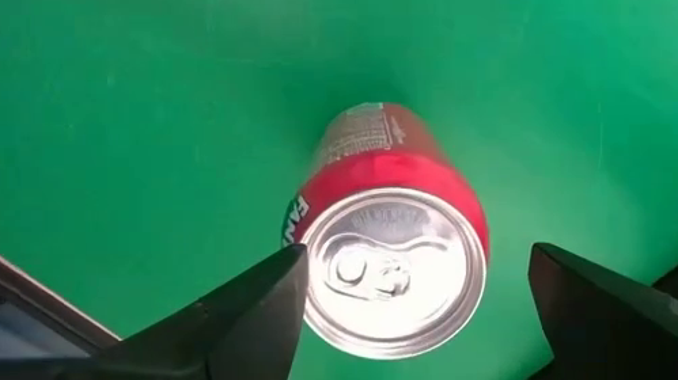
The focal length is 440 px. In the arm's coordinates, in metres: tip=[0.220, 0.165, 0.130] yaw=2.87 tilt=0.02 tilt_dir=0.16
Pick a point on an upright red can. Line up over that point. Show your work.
Upright red can: pixel (390, 243)
Where the gripper would land: (425, 239)
Gap right in the picture ≈ -0.010 m
Gap up in the picture ≈ -0.002 m
Picture right, in the arm's axes = (cos(yaw), sin(yaw)) = (cos(2.87), sin(2.87)) = (-0.963, 0.268)
Picture up, in the arm's axes = (-sin(yaw), cos(yaw)) = (-0.268, -0.963)
Move = gap right × picture right + gap up × picture up = -0.010 × (-0.963, 0.268) + (-0.002) × (-0.268, -0.963) = (0.010, -0.001) m
Goal = tip + move = (0.220, 0.165) + (0.010, -0.001) = (0.230, 0.164) m
Distance to move = √(0.010² + (-0.001)²) = 0.010 m
Lined up before moving (within 0.02 m)? 0.010 < 0.02, so yes
